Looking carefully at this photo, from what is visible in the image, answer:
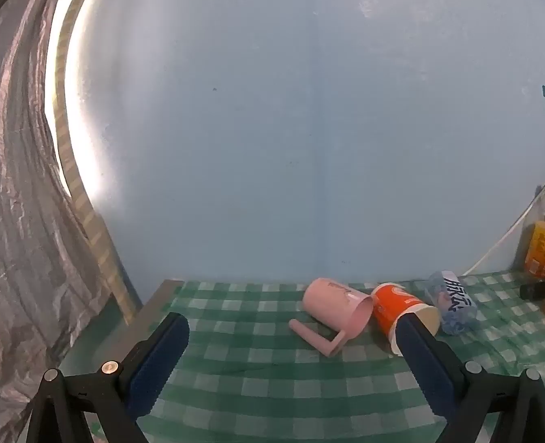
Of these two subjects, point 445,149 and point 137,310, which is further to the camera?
point 137,310

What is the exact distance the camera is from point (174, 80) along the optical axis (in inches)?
15.37

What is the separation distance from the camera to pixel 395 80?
1.104ft

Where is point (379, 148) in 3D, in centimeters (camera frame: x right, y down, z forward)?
(18.0, -12.7, 38.7)

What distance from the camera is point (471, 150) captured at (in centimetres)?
34.9

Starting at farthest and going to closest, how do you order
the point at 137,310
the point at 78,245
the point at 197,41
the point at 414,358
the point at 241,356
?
the point at 137,310 → the point at 78,245 → the point at 197,41 → the point at 241,356 → the point at 414,358

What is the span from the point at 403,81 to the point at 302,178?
25.5 centimetres

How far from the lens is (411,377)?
0.252 metres

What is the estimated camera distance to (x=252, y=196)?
453 mm

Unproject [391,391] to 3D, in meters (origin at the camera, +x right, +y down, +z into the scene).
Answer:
(0.152, 0.219, 0.240)

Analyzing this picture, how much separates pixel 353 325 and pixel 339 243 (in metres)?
0.160

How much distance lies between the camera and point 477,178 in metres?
0.365

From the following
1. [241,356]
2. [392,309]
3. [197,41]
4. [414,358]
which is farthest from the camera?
[197,41]

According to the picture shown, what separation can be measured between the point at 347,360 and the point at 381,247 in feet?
0.769

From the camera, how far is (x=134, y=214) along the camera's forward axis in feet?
1.658

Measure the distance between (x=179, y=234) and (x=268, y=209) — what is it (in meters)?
0.201

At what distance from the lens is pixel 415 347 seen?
7.4cm

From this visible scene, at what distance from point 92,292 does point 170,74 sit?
0.517m

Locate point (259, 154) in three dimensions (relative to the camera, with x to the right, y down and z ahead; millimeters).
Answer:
(-24, -117, 423)

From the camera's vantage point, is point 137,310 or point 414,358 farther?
point 137,310

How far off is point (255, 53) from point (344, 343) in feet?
1.608

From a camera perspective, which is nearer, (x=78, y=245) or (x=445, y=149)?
(x=445, y=149)

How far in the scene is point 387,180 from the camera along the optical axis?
1.325 feet
